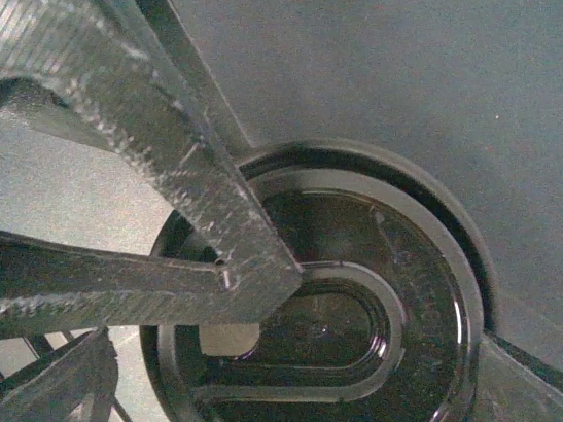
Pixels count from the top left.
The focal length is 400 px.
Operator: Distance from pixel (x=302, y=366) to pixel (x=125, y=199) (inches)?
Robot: 5.4 in
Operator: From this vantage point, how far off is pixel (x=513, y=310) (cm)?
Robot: 18.3 cm
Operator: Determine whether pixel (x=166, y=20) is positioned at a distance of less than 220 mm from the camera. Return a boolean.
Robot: true
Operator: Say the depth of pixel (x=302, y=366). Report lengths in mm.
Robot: 103 mm
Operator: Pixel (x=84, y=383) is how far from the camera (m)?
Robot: 0.085 m
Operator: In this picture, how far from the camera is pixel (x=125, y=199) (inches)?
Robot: 7.9 in
